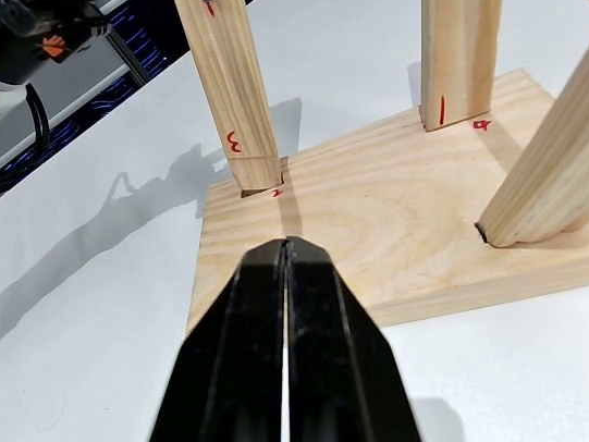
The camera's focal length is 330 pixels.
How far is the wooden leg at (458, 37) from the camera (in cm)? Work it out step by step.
True size ≈ 3.8 cm
Opposite edges: (423, 37), (496, 38)
Size in pixels = sqrt((496 - 423)^2 + (38 - 37)^2) = 73 px
Distance = focal length * true size / size in pixels = 330 * 3.8 / 73 = 17.2 cm
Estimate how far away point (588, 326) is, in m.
0.142
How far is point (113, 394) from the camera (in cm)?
22.4
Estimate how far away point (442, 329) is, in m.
0.165
